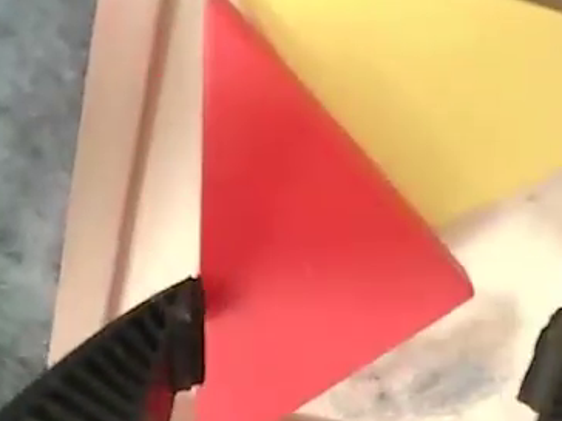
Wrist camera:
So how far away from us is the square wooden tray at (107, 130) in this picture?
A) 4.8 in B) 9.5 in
A
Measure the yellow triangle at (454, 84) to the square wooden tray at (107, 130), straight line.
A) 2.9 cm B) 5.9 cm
B
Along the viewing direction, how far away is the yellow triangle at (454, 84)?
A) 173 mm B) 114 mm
B
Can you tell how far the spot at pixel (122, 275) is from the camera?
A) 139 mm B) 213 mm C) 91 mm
A
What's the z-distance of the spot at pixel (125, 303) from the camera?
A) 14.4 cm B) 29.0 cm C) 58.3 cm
A
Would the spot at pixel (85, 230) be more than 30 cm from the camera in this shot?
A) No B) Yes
A
